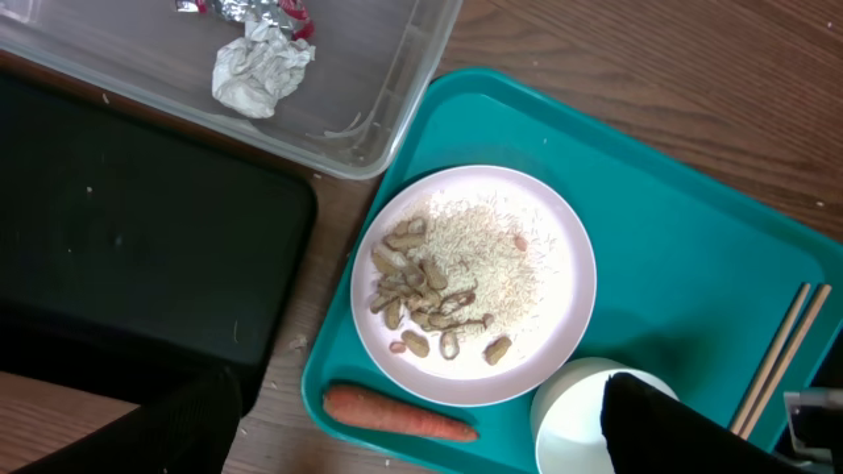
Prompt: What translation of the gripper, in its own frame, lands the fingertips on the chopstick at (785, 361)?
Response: right by 0.323 metres, down by 0.192 metres and forward by 0.220 metres

